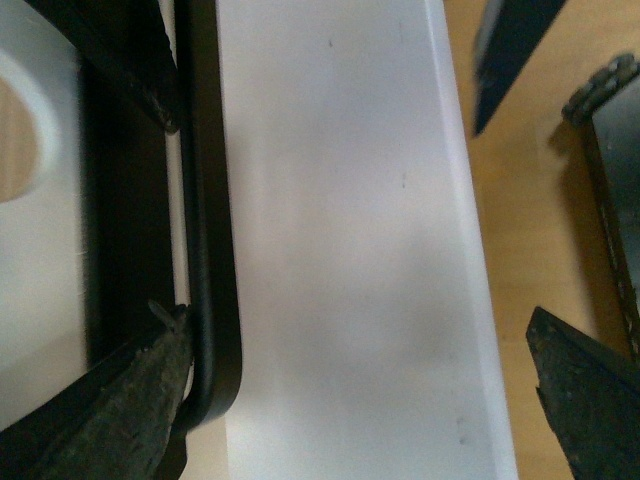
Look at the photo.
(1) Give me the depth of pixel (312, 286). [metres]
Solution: 0.268
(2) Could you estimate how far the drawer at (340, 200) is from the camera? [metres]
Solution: 0.263
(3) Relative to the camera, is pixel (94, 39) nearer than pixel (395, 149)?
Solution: yes
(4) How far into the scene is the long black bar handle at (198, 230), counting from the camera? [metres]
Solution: 0.094
